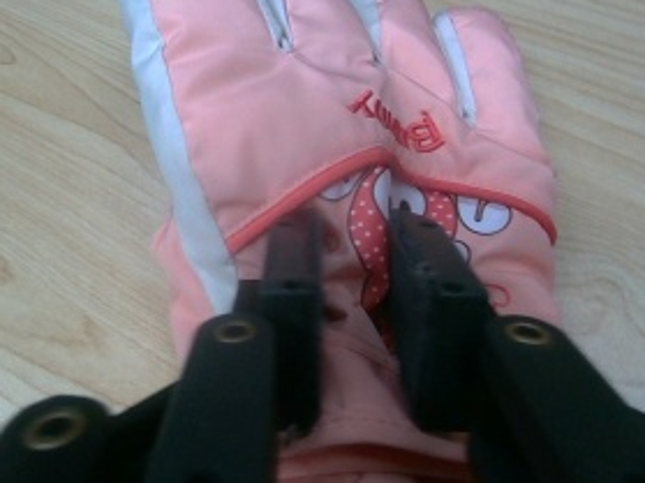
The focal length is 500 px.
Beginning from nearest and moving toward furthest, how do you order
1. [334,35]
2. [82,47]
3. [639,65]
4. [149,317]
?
[334,35] < [149,317] < [639,65] < [82,47]

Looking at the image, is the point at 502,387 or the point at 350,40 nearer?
the point at 502,387

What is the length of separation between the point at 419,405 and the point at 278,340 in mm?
25

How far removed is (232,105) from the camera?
94 mm

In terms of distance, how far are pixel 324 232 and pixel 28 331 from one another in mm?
92

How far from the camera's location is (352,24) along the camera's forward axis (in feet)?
0.371

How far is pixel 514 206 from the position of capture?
102 mm

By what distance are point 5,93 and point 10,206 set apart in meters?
0.051

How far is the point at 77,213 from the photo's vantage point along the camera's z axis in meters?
0.148

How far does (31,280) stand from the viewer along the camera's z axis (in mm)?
139

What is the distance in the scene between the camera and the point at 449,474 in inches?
3.35

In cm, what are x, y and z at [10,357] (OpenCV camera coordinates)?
(-8.2, 3.1, 12.9)

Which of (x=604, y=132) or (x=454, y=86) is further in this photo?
(x=604, y=132)

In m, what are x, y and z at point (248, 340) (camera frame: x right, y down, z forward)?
(-0.010, 0.014, 0.069)

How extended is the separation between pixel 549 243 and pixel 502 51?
55 mm

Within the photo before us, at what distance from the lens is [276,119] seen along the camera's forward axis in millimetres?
95

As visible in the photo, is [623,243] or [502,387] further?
[623,243]

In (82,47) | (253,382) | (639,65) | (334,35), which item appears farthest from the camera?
(82,47)

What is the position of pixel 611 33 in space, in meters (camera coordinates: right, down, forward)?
(0.094, -0.068, 0.165)

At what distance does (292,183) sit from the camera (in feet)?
0.309

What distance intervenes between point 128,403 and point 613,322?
0.390 feet

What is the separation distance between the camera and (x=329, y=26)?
0.109 m

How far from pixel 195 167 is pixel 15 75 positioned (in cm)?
13.4
